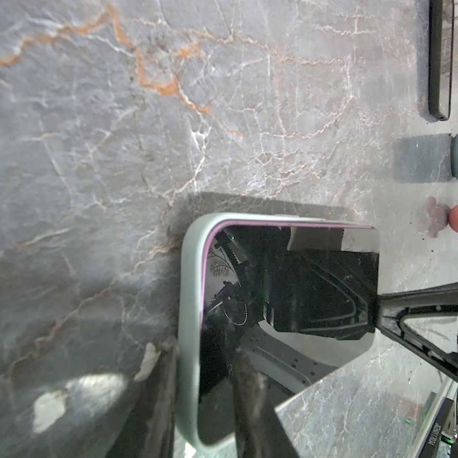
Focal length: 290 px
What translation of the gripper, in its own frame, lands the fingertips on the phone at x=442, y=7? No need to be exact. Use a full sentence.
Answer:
The displacement from the fingertips to the phone at x=442, y=7 in the end-effector frame is 284 mm to the right, 124 mm up and 326 mm forward.
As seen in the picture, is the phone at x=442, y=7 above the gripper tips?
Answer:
Yes.
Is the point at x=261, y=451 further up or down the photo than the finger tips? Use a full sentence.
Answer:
The point at x=261, y=451 is further down in the photo.
